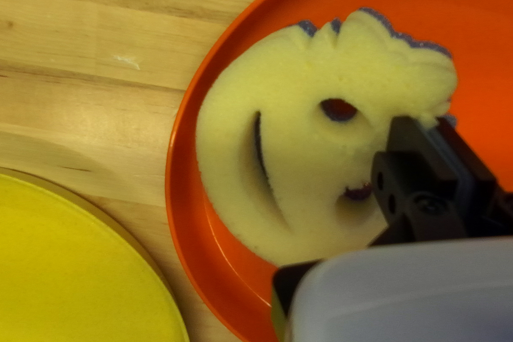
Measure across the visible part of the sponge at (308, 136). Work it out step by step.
Actual span ~ 10.2 cm
Edges: (249, 248), (374, 13)
Apparent span = sqrt((374 - 249)**2 + (248 - 13)**2) = 266 px
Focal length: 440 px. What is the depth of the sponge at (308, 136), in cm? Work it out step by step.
Depth = focal length * actual span / apparent span = 440 * 10.2 / 266 = 16.9 cm
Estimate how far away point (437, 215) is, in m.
0.108
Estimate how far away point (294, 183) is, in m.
0.168
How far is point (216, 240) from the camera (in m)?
0.254
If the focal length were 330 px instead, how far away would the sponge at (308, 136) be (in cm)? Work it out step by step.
Depth = focal length * actual span / apparent span = 330 * 10.2 / 266 = 12.7 cm
